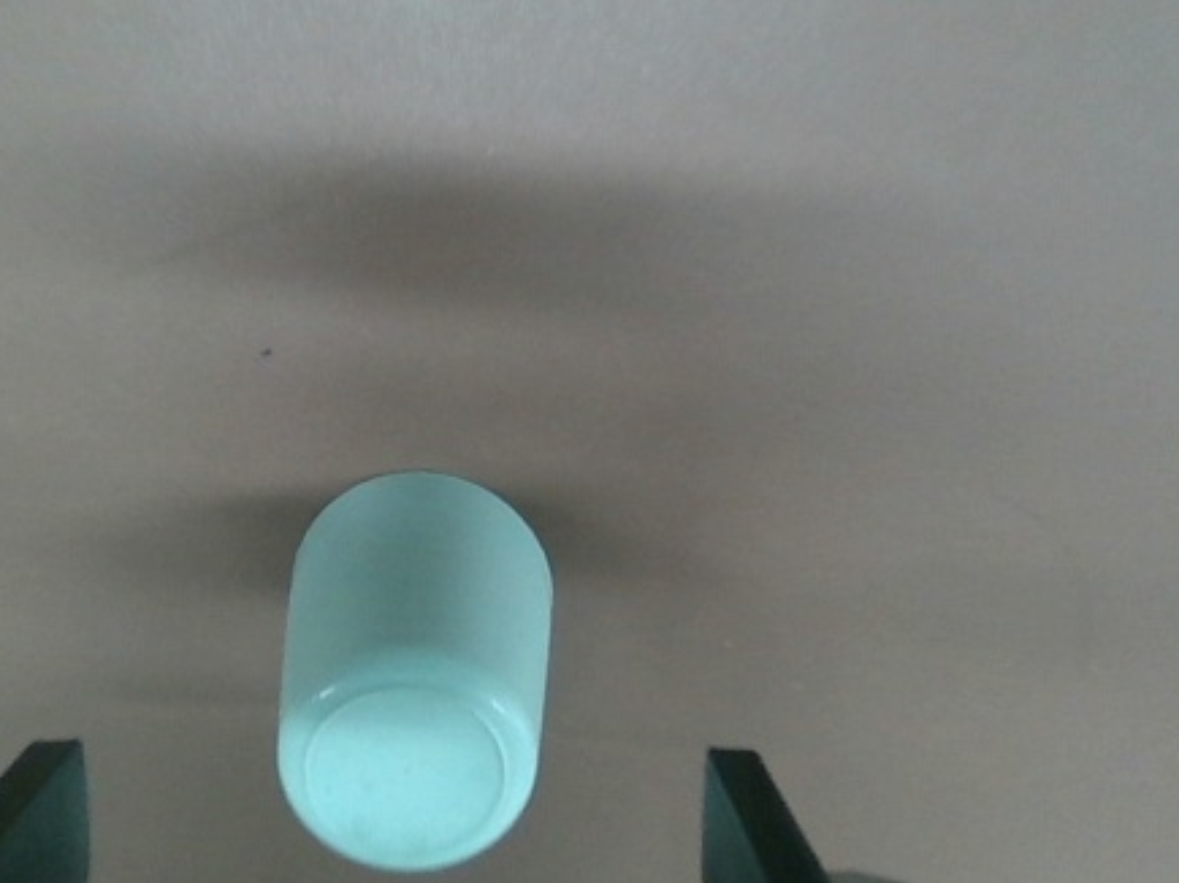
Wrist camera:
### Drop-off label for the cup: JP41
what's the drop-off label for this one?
JP41

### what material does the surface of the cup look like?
It looks like smooth, slightly shiny plastic.

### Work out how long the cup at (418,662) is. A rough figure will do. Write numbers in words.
One hundred three millimetres.

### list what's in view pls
An upside-down mint-green cup, a plain grey-brown surface, and two dark gripper fingers at the bottom edge.

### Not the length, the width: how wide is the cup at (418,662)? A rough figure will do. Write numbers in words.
Sixty-one millimetres.

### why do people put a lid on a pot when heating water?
A lid keeps heat and steam in, so the water boils faster and uses less energy.

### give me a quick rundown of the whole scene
The wrist camera is looking down at a mostly bare grey-brown surface with soft shadows across it. A single pale green cup sits bottom-up toward the lower left, between the dark tips of the gripper.

